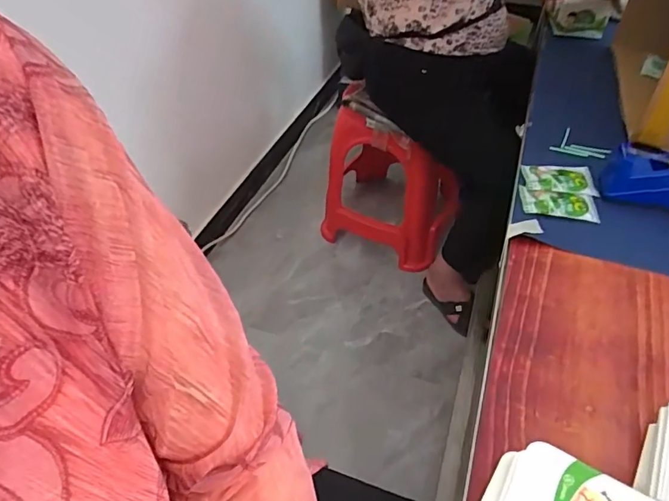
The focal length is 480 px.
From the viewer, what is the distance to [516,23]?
4.339ft

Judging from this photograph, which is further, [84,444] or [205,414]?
[205,414]

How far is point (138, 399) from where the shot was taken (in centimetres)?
21.1

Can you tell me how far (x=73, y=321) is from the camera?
0.177 meters

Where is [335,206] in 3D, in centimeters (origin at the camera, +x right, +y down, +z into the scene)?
(0.6, -12.4, 135.4)

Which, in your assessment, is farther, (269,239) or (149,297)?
(269,239)

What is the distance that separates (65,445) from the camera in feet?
0.600

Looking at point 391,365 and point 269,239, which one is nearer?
point 391,365

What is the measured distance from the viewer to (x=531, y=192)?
66.2 centimetres

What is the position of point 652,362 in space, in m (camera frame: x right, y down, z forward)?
(0.334, 0.118, 0.482)

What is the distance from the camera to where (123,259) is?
0.187 metres

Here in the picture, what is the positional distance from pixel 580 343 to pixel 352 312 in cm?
78.8

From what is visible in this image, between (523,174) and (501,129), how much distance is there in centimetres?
43.7

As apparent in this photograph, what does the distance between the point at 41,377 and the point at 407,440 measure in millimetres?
967

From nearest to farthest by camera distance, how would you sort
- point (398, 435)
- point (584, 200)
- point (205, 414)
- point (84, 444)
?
point (84, 444)
point (205, 414)
point (584, 200)
point (398, 435)

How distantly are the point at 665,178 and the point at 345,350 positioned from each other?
0.786m

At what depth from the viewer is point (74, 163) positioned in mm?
166

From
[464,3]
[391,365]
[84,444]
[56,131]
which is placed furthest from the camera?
[391,365]

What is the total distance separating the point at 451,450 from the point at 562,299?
0.401 metres

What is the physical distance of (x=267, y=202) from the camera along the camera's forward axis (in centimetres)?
157.9

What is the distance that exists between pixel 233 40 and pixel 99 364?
4.014ft

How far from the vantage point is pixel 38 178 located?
0.501 ft

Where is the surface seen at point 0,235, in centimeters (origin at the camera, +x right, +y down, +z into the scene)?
(-10.3, -0.5, 15.6)
